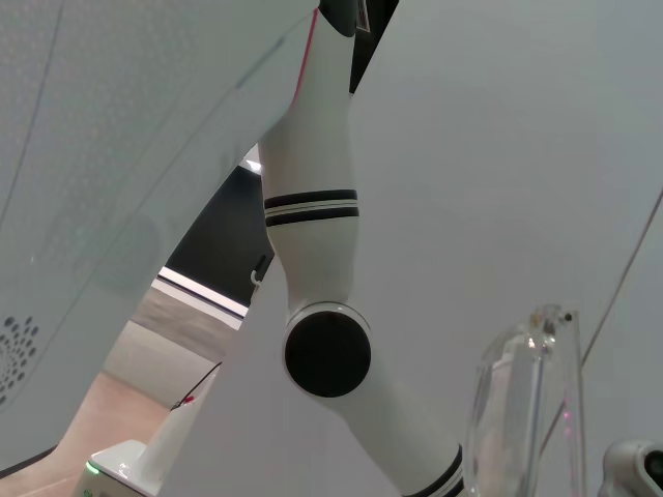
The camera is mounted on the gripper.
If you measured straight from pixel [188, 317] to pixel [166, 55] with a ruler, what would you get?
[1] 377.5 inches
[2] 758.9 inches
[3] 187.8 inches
3
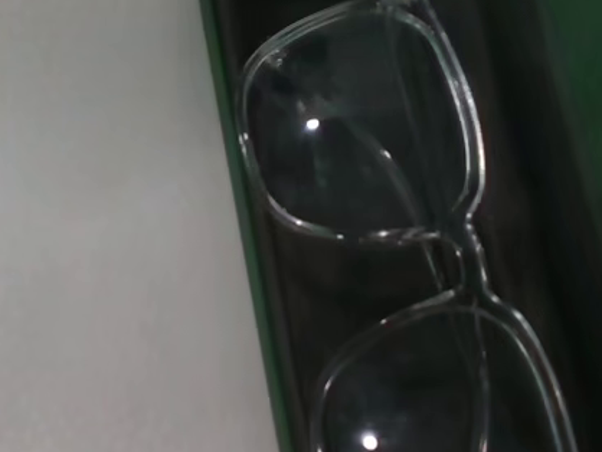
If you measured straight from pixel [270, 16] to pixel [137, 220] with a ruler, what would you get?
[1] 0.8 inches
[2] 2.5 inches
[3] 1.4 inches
2
